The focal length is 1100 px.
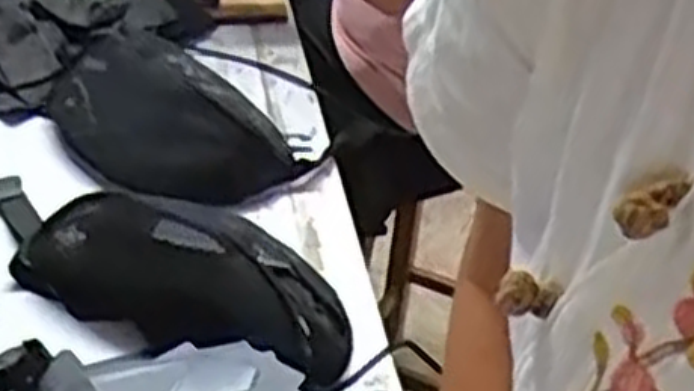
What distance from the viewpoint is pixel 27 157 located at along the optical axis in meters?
1.171

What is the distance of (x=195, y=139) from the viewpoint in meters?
1.025

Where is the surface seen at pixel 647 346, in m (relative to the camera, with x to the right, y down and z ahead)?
(0.076, 0.038, 0.281)

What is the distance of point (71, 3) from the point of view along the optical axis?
123.9 centimetres

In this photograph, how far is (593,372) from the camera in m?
0.293

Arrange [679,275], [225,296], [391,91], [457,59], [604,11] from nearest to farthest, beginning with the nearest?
[679,275] → [604,11] → [457,59] → [225,296] → [391,91]

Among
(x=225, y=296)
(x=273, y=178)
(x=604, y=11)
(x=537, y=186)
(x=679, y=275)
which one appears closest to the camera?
(x=679, y=275)

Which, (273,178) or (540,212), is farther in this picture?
(273,178)

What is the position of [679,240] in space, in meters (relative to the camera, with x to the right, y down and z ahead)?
(0.083, 0.011, 0.277)

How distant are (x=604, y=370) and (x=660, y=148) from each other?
0.195 ft

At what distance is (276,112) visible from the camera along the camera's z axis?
1170mm

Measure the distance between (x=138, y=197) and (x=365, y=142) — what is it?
0.285 metres

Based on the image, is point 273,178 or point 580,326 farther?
point 273,178

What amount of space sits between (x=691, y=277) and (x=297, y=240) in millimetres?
750

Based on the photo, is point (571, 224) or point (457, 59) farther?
point (457, 59)

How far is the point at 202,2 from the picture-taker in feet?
4.306

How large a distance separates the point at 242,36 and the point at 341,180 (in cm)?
29.4

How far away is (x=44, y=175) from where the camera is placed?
1198 mm

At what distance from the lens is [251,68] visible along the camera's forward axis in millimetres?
1219

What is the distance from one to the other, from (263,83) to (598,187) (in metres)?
0.922

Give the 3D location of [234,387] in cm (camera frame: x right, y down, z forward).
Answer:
(-7.5, 12.8, 73.7)

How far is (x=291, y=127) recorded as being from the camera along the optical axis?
3.779ft

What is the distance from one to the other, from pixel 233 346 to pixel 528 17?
0.509m
